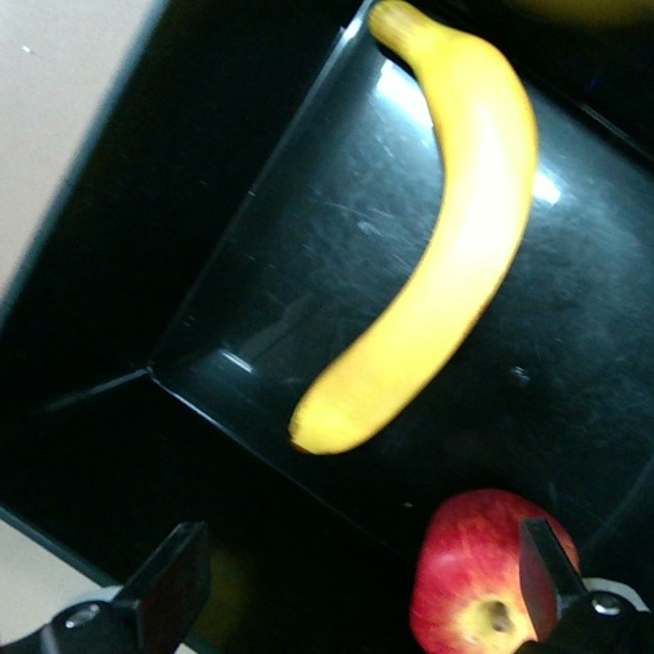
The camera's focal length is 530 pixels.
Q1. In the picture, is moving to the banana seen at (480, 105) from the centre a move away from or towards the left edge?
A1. away from

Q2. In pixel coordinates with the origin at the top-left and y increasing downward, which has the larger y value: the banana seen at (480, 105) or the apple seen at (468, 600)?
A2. the apple

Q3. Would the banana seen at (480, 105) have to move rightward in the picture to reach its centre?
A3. no

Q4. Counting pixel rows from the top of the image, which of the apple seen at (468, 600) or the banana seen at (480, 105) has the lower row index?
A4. the banana

